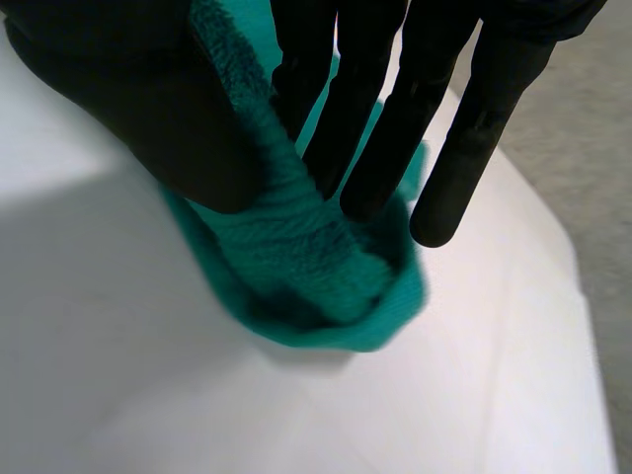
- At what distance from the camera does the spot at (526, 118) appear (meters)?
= 0.541
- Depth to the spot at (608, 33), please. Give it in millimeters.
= 463
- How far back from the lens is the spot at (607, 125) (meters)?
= 0.502
